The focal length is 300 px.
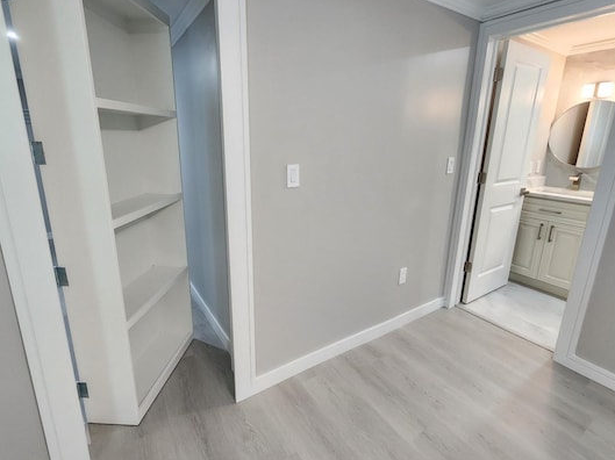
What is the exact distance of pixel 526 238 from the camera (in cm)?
295

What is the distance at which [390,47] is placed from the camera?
1633mm

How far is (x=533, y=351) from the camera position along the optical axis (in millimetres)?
2126

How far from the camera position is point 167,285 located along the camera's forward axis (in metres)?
1.75

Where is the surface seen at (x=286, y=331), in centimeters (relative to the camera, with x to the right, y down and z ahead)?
(-12, 58, 179)

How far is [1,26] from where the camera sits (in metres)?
0.86

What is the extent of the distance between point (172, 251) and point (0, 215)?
1.01 meters

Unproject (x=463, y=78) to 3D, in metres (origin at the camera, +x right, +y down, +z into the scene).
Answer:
(1.09, -1.06, 2.03)

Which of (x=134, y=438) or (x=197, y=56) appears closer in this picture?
(x=134, y=438)

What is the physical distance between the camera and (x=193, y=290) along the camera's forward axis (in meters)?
2.88

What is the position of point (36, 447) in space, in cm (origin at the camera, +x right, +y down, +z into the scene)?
(-106, 84, 123)

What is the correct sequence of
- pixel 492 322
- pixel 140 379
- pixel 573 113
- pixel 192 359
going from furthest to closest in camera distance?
1. pixel 573 113
2. pixel 492 322
3. pixel 192 359
4. pixel 140 379

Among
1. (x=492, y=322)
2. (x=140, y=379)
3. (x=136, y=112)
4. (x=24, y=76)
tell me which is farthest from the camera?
(x=492, y=322)

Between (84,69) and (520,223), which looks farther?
(520,223)

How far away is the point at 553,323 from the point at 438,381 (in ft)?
4.37

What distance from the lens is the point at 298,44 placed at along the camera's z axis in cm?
136

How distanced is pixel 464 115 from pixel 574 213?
1386 millimetres

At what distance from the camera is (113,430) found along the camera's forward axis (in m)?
1.52

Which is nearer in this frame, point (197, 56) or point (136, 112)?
point (136, 112)

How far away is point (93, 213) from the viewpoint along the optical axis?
119cm

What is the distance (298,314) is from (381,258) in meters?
0.70

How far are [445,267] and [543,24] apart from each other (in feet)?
5.83

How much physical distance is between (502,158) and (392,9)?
1511 millimetres
